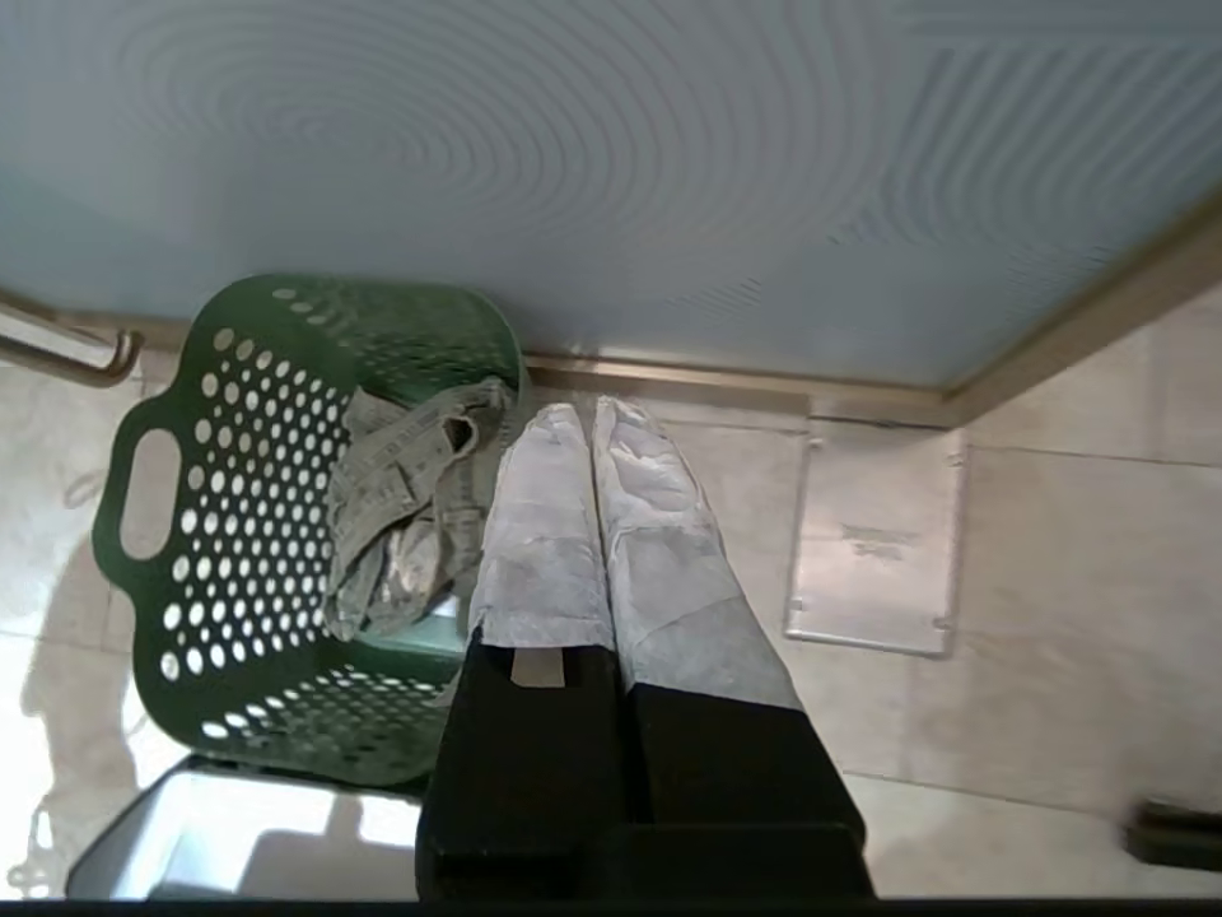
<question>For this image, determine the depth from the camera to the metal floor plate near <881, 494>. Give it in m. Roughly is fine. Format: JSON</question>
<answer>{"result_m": 0.82}</answer>
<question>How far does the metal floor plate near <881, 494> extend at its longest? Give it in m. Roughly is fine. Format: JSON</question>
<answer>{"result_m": 0.22}</answer>
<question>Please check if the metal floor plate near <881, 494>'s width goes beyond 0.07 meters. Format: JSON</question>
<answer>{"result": true}</answer>
